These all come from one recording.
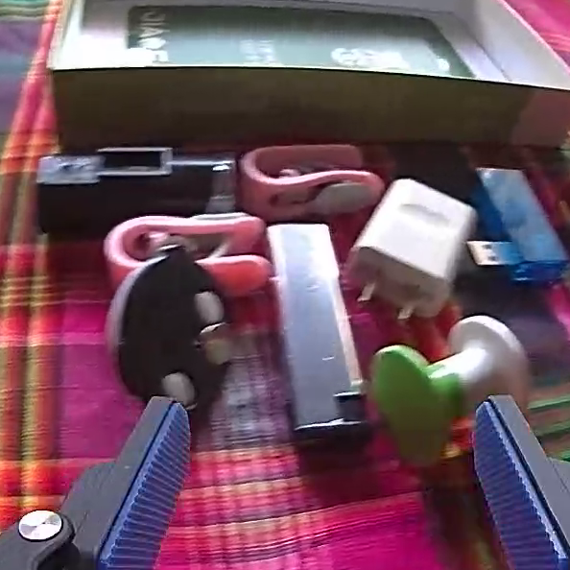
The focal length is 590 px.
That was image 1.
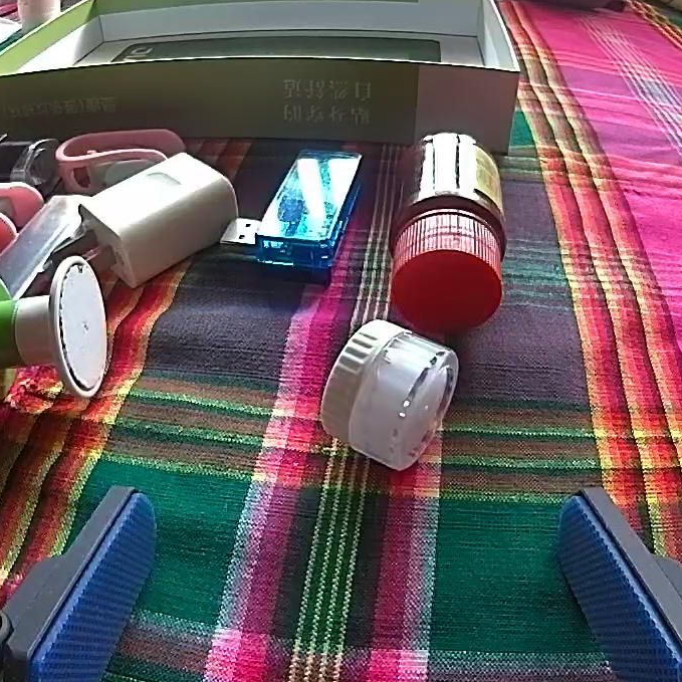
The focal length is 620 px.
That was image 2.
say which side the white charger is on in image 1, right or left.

right

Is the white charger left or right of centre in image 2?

left

